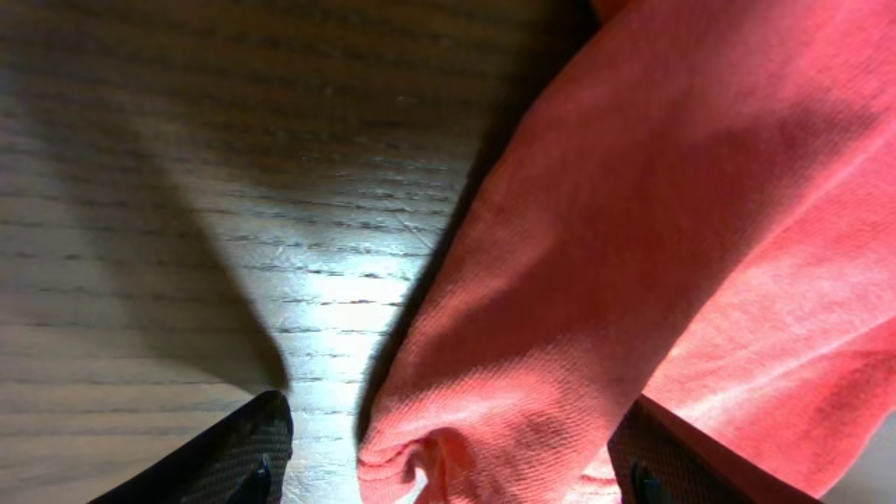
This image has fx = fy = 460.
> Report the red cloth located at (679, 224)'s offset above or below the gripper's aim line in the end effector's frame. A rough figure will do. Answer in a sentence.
Relative to where the jaws point in the wrist view, the red cloth located at (679, 224) is 4 centimetres up.
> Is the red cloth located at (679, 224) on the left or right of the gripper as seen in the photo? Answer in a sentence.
Relative to the end effector, the red cloth located at (679, 224) falls on the right.
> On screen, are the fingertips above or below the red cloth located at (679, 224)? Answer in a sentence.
The fingertips appear below the red cloth located at (679, 224) in the image.
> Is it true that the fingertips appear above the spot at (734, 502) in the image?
Yes.
